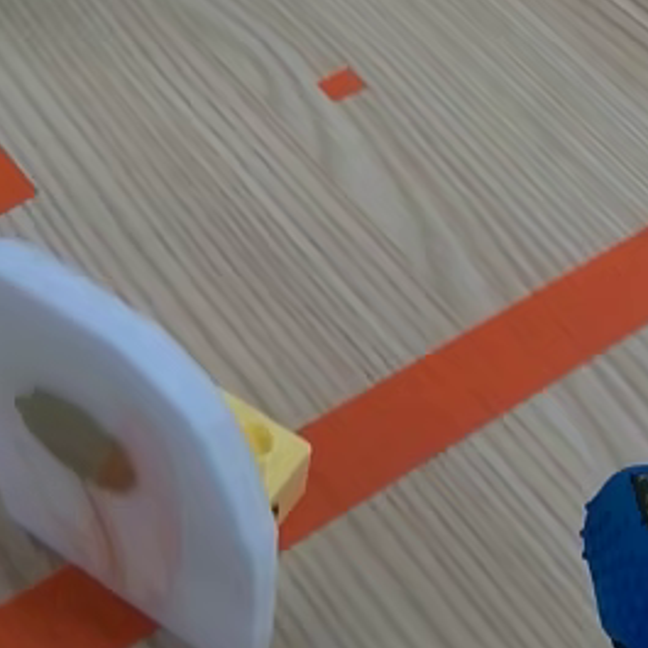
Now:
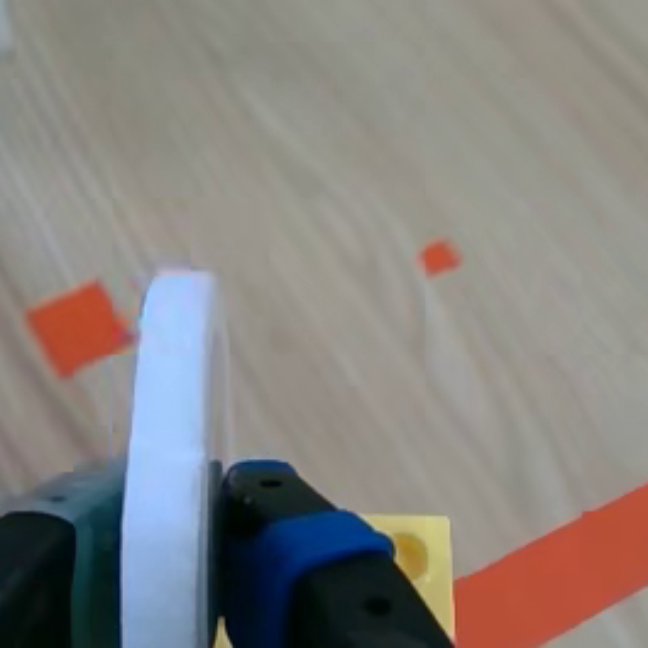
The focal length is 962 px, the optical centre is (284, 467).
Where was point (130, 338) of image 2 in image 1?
[32, 189]
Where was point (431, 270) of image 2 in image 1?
[335, 95]
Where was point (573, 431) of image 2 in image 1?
[491, 229]
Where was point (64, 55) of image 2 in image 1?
out of view
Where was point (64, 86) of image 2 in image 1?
out of view
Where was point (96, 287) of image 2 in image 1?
out of view
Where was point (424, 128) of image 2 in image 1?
out of view
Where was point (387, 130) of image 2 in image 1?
out of view
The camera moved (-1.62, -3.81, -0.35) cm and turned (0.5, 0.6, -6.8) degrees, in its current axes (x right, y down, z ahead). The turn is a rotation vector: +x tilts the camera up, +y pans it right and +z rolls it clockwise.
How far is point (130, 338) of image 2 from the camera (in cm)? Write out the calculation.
Match in image 1: (32, 189)
Lens distortion: small
Corrected for the turn = (32, 189) rotated by (-0.5, -0.6, 6.8) degrees = (56, 169)
Parallax in y = 169 - 338 = -169 px
Pixels from centre = 169 - 467 = -298 px
Depth = (focal length * move down - pixels from centre * move ahead) / parallax = (962 * (-3.81) - (-298) * (-0.35)) / (-169) = (-3665.22 - 104.3) / (-169) = -3769.52 / (-169) = 22.3 cm
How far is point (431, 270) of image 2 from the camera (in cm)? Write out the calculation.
Match in image 1: (335, 95)
Lens distortion: small
Corrected for the turn = (335, 95) rotated by (-0.5, -0.6, 6.8) degrees = (368, 113)
Parallax in y = 113 - 270 = -157 px
Pixels from centre = 113 - 467 = -354 px
Depth = (focal length * move down - pixels from centre * move ahead) / parallax = (962 * (-3.81) - (-354) * (-0.35)) / (-157) = (-3665.22 - 123.9) / (-157) = -3789.12 / (-157) = 24.1 cm
